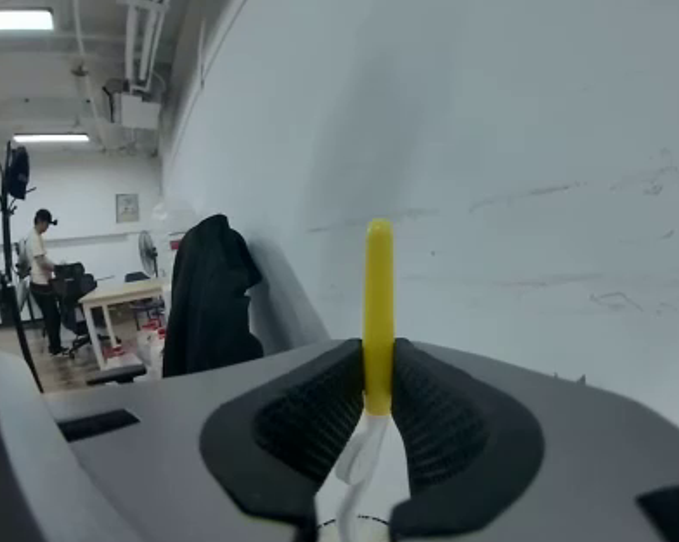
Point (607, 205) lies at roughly 19 centimeters from the camera.
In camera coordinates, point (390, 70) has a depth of 35 centimeters.
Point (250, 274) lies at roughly 81 centimeters from the camera.
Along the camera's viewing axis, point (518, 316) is 30 centimeters out.
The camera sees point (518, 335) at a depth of 30 centimeters.
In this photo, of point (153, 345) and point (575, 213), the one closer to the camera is point (575, 213).
